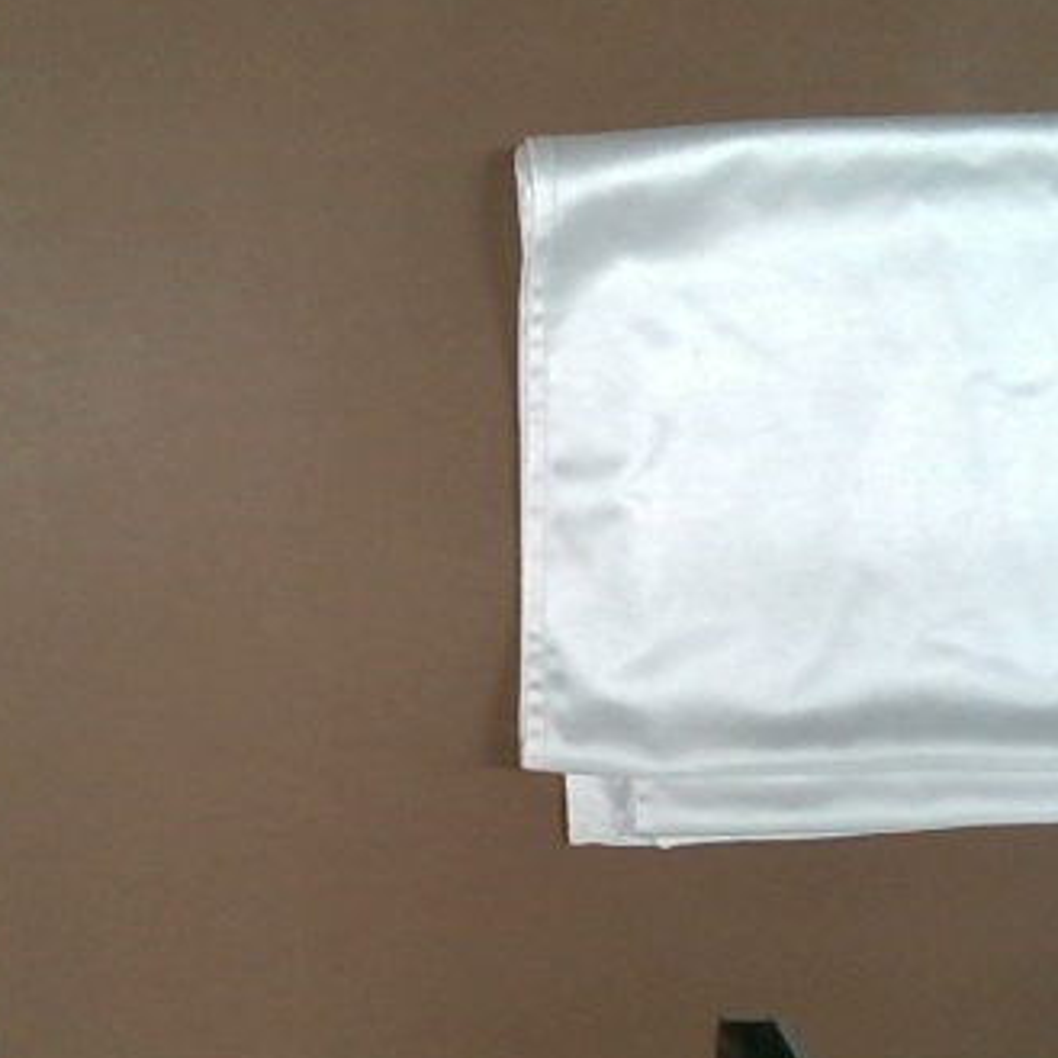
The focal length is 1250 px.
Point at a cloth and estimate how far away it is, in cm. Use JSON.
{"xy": [988, 464], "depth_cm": 62.6}
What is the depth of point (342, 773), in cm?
64.3
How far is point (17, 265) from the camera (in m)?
0.614
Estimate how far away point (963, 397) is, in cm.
62.3
